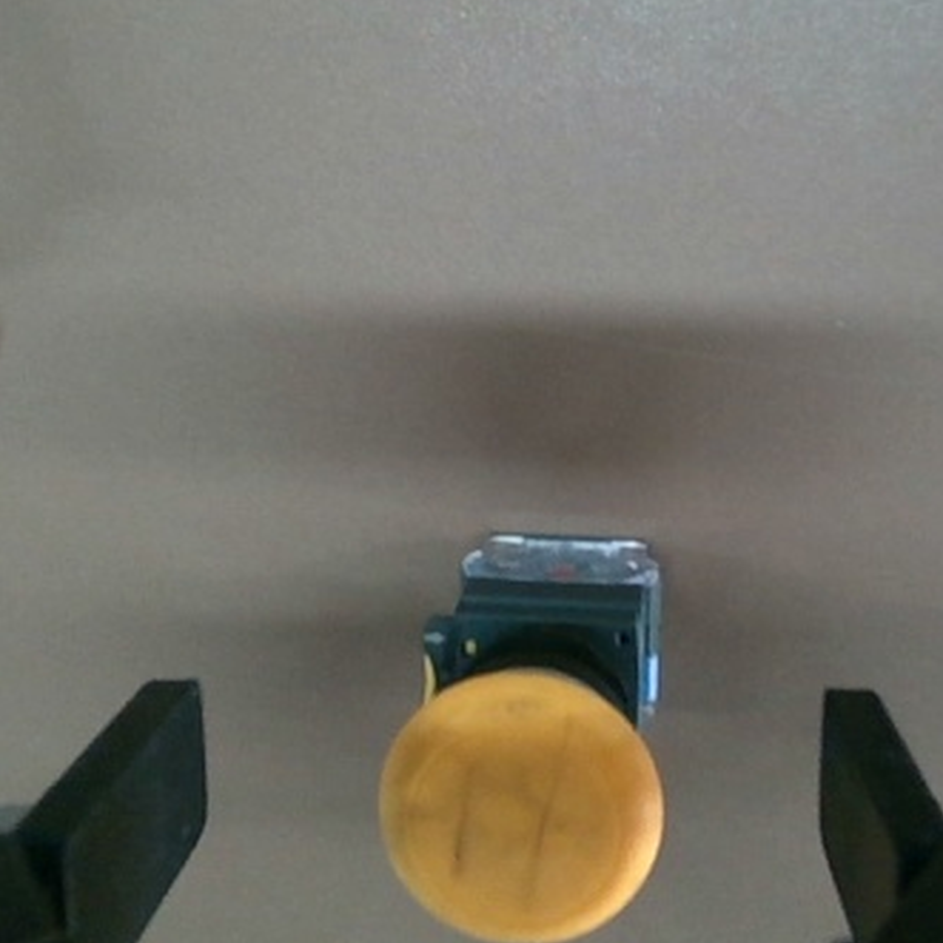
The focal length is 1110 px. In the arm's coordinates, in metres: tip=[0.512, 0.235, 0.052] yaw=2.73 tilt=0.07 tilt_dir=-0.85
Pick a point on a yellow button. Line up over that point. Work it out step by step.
Yellow button: pixel (525, 801)
Spot straight below the gripper: (524, 719)
Error right in the picture: about 0.003 m
Error up in the picture: about -0.003 m
Picture right, in the arm's axes = (cos(yaw), sin(yaw)) = (cos(2.73), sin(2.73)) = (-0.916, 0.400)
Picture up, in the arm's axes = (-sin(yaw), cos(yaw)) = (-0.400, -0.916)
Move = error right * picture right + error up * picture up = 0.003 * (-0.916, 0.400) + (-0.003) * (-0.400, -0.916) = (-0.002, 0.004) m
Goal = tip + move = (0.512, 0.235) + (-0.002, 0.004) = (0.510, 0.239) m
Length of the move = sqrt((-0.002)^2 + 0.004^2) = 0.004 m
Lined up to begin with (within 0.02 m)? 0.004 < 0.02, so yes
